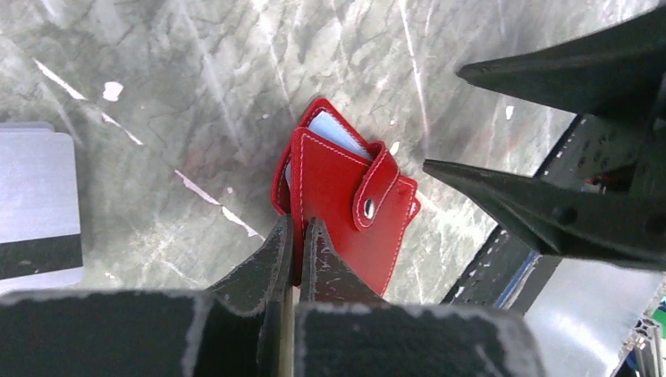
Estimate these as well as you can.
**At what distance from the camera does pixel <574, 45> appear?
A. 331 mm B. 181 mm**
B

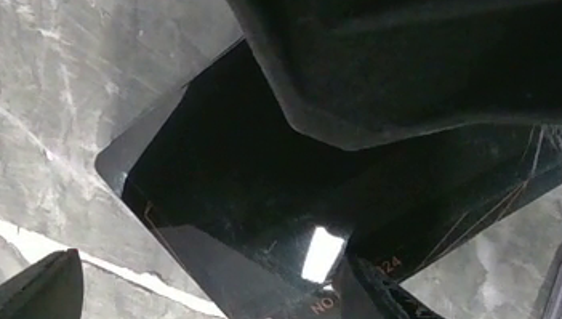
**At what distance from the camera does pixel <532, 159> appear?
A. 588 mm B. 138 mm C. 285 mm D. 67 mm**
B

